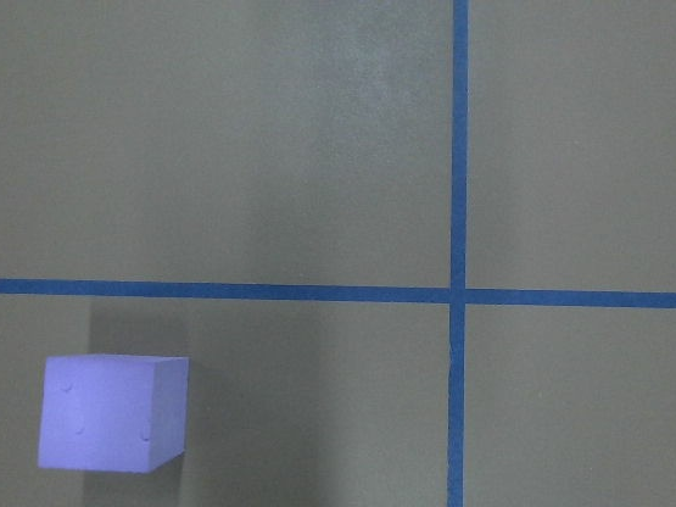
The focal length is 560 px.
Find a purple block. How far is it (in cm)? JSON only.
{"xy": [112, 408], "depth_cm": 30.4}
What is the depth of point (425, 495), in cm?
35.5
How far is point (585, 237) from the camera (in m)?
0.37
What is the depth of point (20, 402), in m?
0.36
